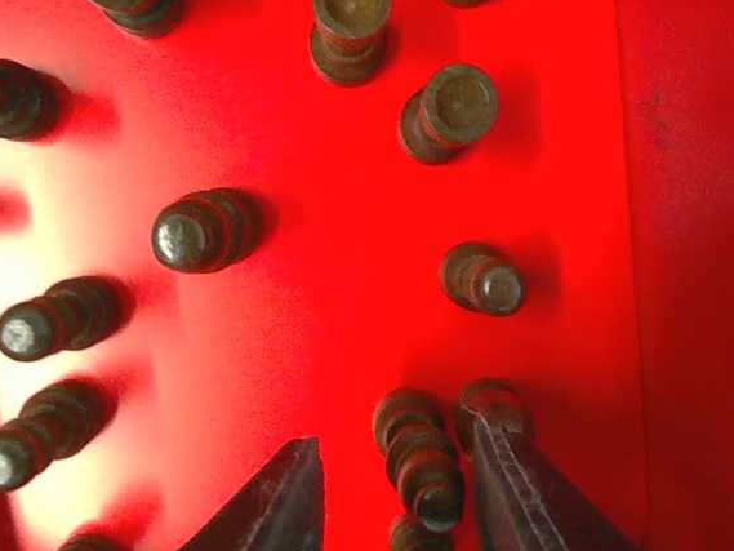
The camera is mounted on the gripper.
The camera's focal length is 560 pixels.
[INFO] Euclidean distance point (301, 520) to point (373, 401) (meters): 0.053
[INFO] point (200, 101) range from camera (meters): 0.124
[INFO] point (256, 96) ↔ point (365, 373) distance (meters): 0.068
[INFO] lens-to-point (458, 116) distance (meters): 0.098
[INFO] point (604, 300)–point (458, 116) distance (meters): 0.064
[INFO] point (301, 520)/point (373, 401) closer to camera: point (301, 520)
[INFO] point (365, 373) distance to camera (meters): 0.132
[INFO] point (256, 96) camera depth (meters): 0.124
